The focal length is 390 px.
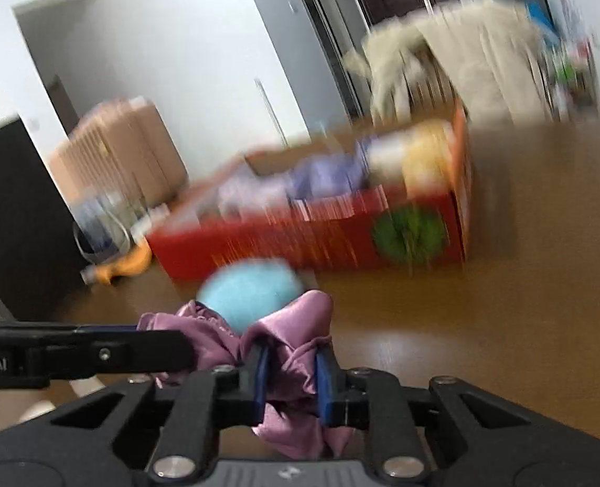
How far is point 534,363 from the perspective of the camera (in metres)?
0.182

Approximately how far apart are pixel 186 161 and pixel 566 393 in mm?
3770

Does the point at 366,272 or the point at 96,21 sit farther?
the point at 96,21

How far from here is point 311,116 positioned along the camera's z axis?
2.994 metres

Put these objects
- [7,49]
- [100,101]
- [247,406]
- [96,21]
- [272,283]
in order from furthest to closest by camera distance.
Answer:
[100,101]
[96,21]
[7,49]
[272,283]
[247,406]

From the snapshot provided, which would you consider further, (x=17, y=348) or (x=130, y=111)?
(x=130, y=111)

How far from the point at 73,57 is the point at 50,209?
3.993 meters

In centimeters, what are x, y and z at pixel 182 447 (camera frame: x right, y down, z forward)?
(-2.0, 3.5, 5.8)

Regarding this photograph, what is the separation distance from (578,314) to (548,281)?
0.038 metres

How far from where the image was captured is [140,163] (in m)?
0.709

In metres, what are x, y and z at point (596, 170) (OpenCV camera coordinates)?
(0.305, -0.079, 0.311)

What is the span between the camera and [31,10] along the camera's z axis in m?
2.511

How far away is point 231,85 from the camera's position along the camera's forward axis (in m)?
2.939

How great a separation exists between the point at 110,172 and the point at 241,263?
0.481 meters

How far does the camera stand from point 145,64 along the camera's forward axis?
3.123m

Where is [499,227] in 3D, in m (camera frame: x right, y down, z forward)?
(0.169, -0.015, 0.301)

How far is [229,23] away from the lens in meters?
2.609

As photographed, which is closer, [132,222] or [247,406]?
[247,406]

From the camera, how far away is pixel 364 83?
401.5cm

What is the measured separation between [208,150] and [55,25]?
2.479 metres

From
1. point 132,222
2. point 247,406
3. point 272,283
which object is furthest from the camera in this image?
point 132,222

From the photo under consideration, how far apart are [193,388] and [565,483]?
0.080m

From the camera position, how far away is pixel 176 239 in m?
0.390
